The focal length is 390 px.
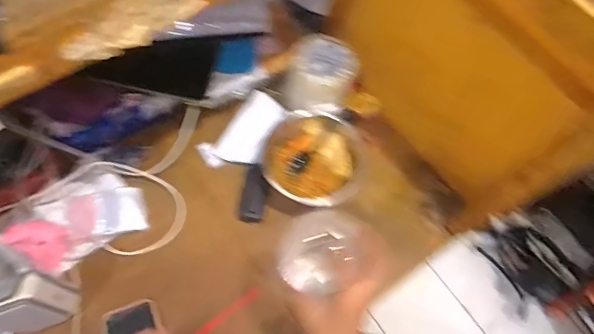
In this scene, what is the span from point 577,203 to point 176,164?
54.38 inches

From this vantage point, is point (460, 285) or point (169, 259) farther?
point (460, 285)

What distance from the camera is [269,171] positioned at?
2.340 feet

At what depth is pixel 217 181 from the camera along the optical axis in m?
0.70

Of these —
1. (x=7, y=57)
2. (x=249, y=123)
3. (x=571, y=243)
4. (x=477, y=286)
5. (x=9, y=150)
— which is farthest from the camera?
(x=477, y=286)

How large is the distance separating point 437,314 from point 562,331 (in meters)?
0.43

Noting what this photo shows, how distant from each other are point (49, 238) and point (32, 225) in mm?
36

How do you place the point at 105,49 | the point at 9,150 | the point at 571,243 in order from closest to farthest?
the point at 105,49 < the point at 9,150 < the point at 571,243

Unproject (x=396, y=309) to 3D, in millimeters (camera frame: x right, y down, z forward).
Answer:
(360, 526, 1462)

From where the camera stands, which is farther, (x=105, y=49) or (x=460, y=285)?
(x=460, y=285)

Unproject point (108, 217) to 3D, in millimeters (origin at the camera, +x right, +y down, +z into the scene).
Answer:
(-316, 84, 633)

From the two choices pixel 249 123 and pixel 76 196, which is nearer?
pixel 76 196

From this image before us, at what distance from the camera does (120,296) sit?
0.60m

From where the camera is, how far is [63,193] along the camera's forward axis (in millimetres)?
632

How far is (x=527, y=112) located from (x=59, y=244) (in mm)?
725

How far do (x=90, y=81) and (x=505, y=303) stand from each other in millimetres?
1607

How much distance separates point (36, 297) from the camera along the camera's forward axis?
1.496ft

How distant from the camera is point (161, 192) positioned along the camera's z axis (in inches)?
26.51

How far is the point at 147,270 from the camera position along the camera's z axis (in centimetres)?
62.8

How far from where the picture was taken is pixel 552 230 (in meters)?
1.49

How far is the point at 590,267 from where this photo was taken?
54.41 inches

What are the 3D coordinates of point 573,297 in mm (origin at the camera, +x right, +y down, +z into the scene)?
(945, 452, 1421)

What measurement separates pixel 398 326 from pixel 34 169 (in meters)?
1.31
